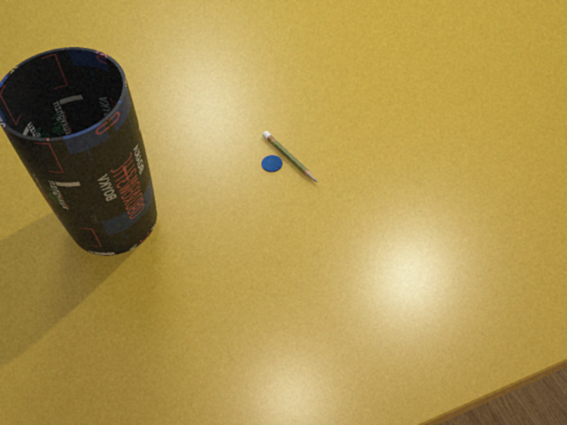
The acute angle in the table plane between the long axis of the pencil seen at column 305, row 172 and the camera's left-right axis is 51°.
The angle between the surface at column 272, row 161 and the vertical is 90°.
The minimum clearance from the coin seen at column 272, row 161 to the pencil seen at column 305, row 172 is 0.5 cm.
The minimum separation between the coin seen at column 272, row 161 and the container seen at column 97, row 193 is 13.1 cm.
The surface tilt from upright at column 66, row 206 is 2°.
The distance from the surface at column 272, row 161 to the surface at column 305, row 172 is 4.4 cm.
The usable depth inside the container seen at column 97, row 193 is 19.4 cm.
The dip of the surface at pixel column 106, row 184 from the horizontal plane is 88°.
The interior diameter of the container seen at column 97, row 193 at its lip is 10.8 cm.
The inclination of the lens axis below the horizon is 55°.
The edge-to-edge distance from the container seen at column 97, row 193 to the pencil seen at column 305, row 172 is 15.3 cm.
